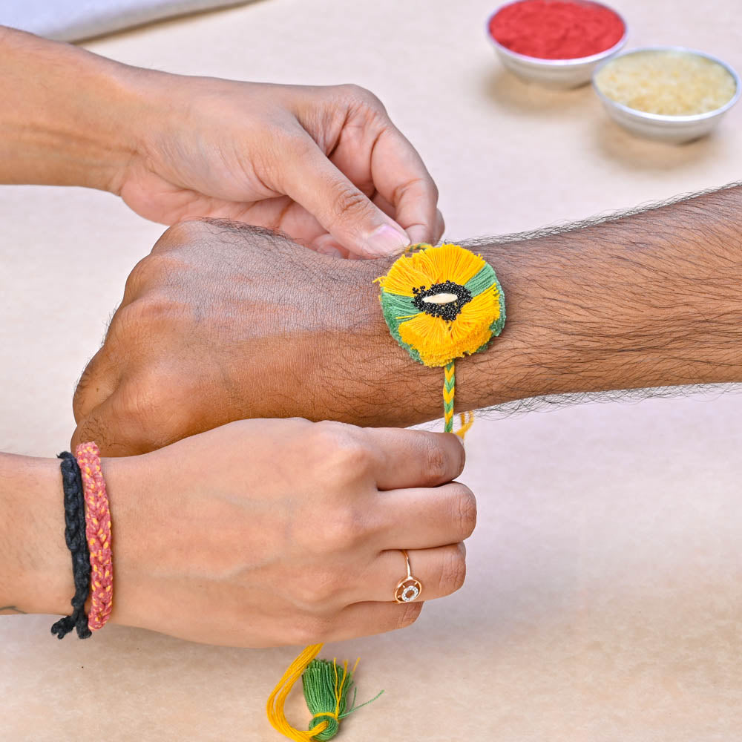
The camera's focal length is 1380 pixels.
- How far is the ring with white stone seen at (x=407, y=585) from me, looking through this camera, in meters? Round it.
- about 0.44 m
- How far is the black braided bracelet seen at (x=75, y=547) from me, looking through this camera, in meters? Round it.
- about 0.43 m
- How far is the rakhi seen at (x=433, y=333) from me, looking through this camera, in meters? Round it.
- about 0.47 m
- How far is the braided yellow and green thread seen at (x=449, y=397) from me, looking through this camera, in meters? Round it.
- about 0.48 m
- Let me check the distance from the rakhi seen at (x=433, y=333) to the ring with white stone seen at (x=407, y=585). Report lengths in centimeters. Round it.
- about 9 cm
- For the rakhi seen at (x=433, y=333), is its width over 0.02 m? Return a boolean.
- true
